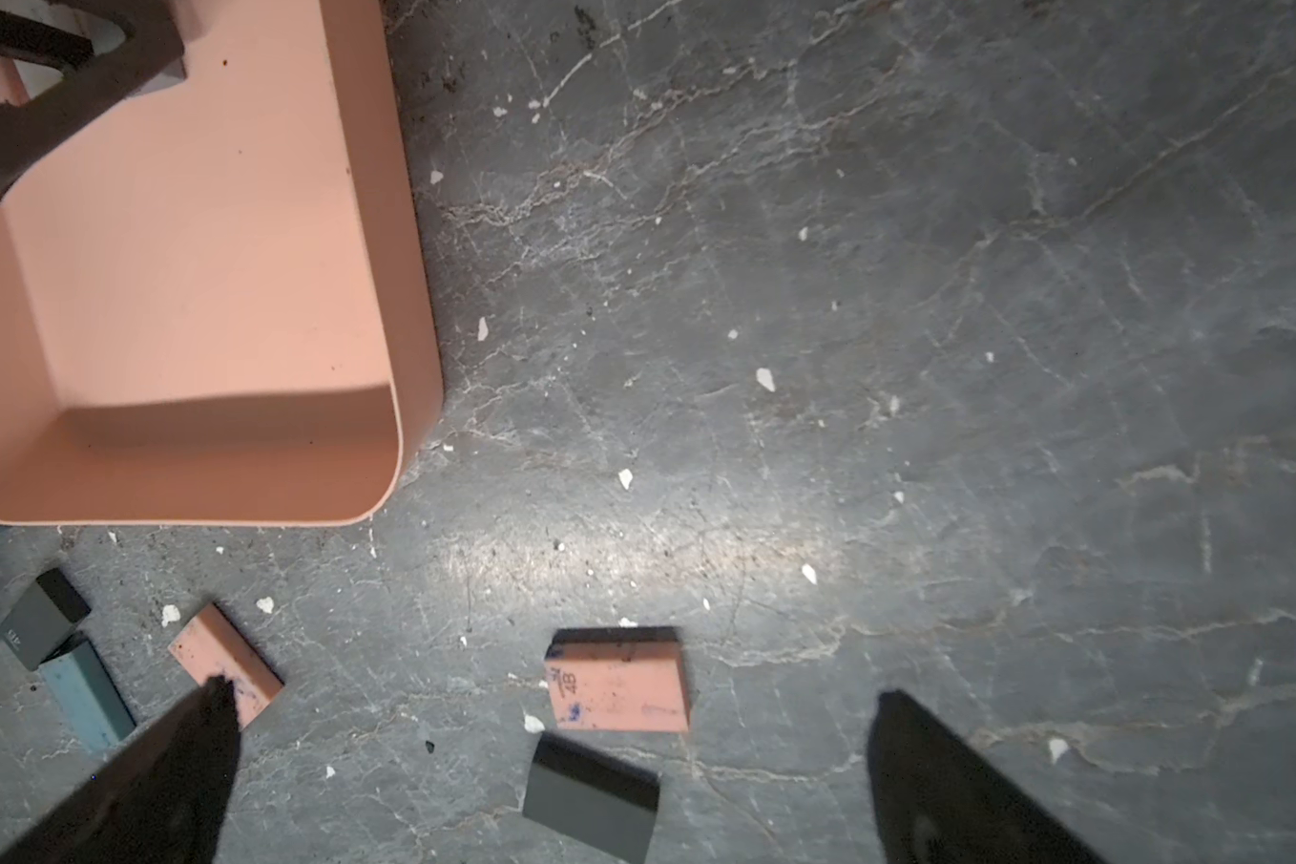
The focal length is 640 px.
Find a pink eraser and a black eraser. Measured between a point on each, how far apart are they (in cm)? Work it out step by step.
Pink eraser: pixel (619, 686), depth ≈ 20.7 cm
Black eraser: pixel (591, 802), depth ≈ 22.1 cm
Difference in the image plane ≈ 4.5 cm
Depth difference = 22.1 − 20.7 = 1.4 cm
Total distance = √(difference in the image plane² + depth difference²) = √(4.5² + 1.4²) = 4.7 cm
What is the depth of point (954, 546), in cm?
17.9
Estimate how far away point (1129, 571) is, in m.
0.169
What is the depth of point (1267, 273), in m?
0.149
